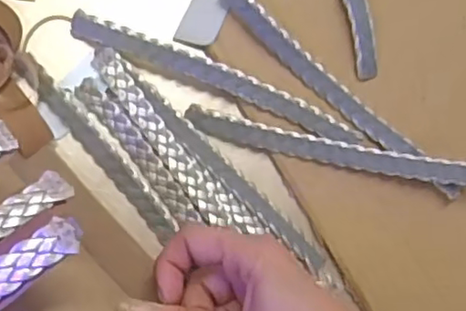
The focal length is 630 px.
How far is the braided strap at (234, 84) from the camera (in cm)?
34.4
